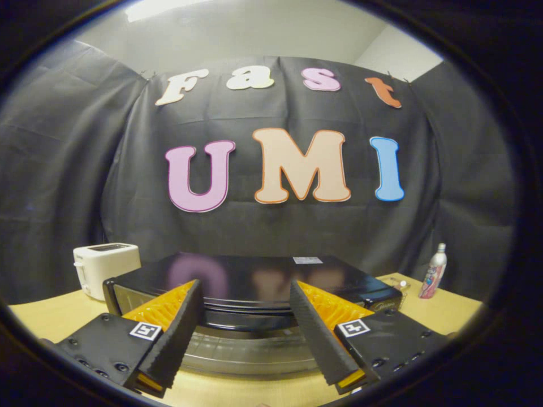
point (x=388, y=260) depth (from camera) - 24.7 in
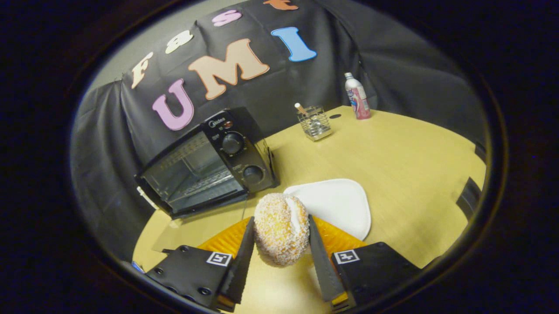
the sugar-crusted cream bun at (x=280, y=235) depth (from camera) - 4.0 in
